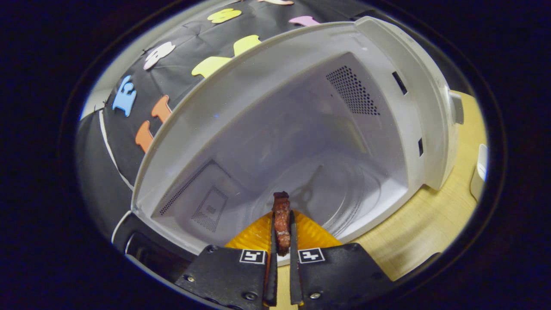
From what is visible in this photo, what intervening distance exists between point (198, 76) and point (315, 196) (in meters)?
0.67

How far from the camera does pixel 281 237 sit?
9.1 cm

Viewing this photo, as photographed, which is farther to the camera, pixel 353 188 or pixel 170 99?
pixel 170 99

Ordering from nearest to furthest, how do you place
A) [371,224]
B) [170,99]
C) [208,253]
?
[208,253] < [371,224] < [170,99]

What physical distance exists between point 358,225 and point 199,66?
0.79m

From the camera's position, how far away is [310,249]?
6.2 centimetres

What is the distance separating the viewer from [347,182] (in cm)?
21.2

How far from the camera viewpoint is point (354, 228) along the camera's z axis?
14.1 cm

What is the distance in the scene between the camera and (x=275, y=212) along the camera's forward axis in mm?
123

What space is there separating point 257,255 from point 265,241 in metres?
0.02

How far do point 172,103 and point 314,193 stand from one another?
2.181 feet

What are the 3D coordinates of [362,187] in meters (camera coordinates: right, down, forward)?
(0.134, 0.050, 0.184)

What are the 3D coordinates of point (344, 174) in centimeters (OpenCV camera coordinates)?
(12.1, 3.1, 22.9)

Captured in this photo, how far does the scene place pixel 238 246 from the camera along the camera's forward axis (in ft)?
0.23

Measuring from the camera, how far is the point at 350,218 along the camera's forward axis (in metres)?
0.16

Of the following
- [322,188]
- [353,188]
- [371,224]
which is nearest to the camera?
[371,224]

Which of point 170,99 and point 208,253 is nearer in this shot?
point 208,253

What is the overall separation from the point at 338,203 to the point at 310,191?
6.5 centimetres

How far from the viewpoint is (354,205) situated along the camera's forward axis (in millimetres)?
171

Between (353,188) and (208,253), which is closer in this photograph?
(208,253)

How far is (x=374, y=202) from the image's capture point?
0.488ft

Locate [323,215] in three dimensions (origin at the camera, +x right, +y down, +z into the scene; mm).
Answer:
(73, 100, 192)
